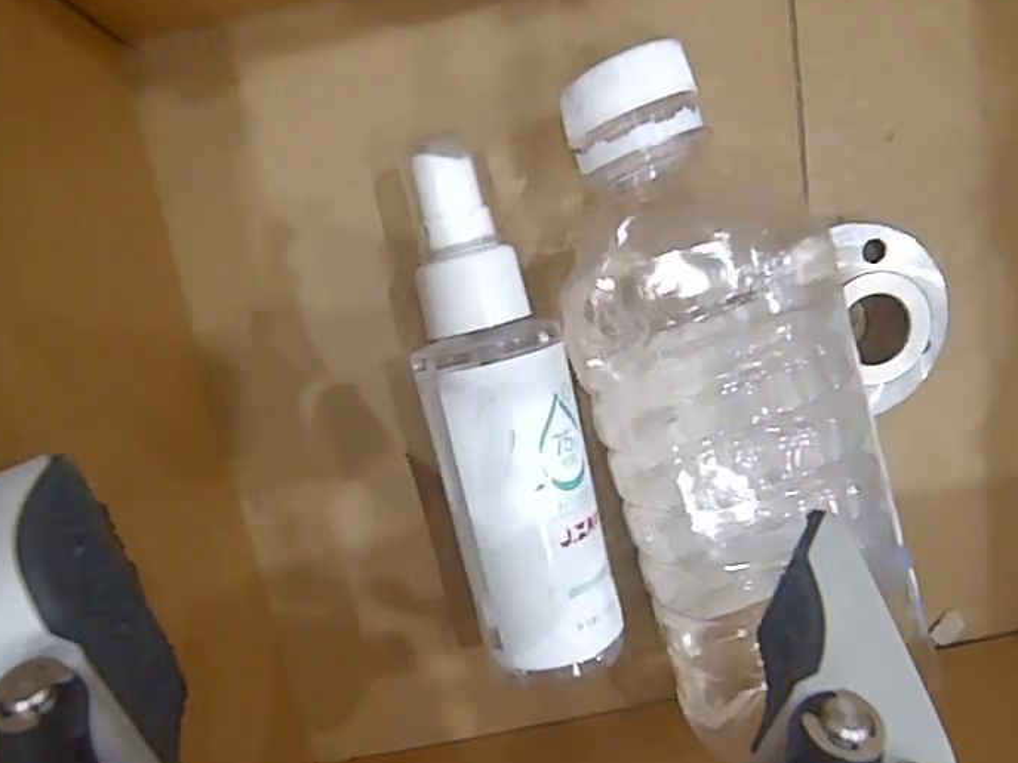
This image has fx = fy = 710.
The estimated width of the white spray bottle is 0.037 m.
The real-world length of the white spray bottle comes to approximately 0.135 m.
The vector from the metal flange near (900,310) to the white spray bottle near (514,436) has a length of 0.113 m.
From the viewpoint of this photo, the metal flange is 0.187 m away.
